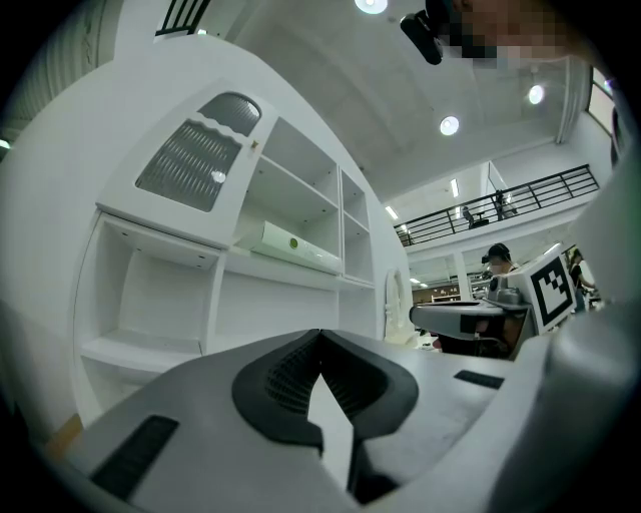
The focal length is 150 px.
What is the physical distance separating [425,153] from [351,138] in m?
2.596

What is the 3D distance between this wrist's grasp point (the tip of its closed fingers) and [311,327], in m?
0.674

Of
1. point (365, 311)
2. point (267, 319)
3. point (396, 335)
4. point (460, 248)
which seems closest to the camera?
point (267, 319)

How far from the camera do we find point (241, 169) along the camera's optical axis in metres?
0.342

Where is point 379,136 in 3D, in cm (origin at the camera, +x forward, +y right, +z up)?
(395.8, 189.4, 384.7)

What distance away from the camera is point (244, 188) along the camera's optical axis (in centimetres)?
34.1

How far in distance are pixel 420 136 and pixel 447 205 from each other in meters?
2.631

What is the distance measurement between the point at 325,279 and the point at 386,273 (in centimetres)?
121.7

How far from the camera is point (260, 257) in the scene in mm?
362

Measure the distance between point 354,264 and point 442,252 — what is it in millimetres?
4148

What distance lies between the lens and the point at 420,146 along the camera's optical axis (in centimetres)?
389.8

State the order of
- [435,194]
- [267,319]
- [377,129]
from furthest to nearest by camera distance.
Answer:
[435,194]
[377,129]
[267,319]

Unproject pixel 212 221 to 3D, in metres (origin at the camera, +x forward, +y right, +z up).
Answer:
(0.273, -0.224, 0.071)

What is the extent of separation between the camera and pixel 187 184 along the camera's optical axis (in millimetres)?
245

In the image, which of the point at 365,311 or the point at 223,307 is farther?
the point at 365,311

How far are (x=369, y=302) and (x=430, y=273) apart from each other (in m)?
6.428

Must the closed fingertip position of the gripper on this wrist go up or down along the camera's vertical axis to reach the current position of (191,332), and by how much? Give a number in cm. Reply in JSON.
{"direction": "down", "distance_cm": 18.5}

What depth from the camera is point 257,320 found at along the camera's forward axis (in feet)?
1.755

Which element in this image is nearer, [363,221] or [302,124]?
[363,221]

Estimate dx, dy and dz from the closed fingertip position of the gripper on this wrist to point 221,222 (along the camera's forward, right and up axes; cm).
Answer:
(17.7, -21.8, 12.4)

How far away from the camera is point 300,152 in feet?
2.267

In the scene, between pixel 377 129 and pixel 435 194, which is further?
pixel 435 194

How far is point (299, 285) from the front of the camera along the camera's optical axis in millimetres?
716

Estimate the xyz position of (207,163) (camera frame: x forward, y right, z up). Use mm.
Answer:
(281, -270, 222)

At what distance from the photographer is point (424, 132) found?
3.460 m

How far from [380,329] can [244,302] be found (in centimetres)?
115.2

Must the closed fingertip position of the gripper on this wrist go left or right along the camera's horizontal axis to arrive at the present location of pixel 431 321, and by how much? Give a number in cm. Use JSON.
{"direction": "right", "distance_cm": 9.9}
